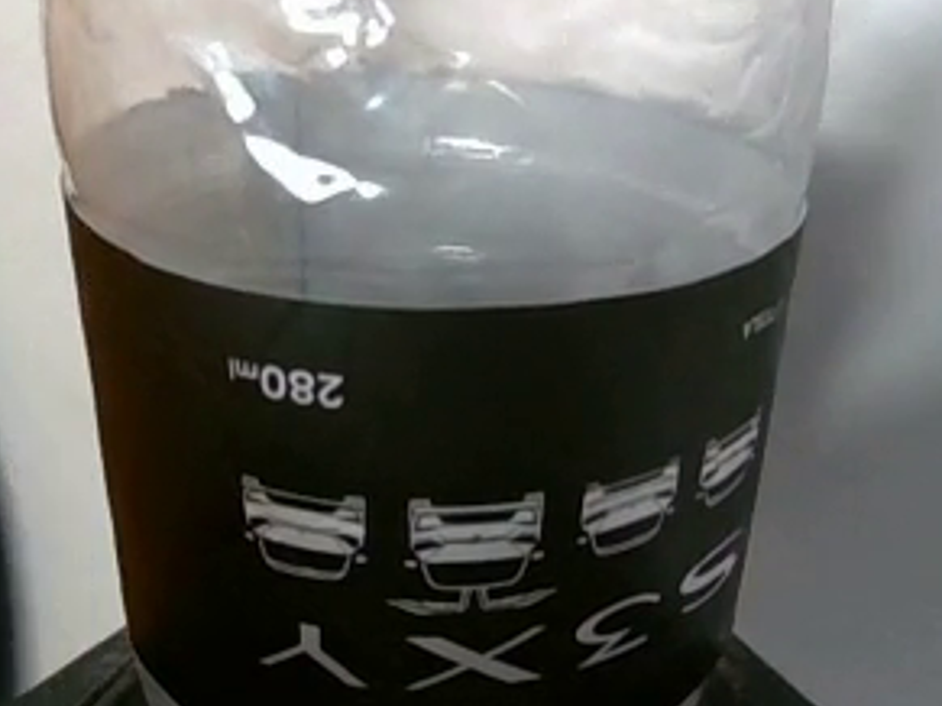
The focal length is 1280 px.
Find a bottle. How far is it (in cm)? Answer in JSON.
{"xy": [435, 1], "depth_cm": 8.2}
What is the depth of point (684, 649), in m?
0.11
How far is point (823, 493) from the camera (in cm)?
14.8
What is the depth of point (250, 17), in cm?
8.3
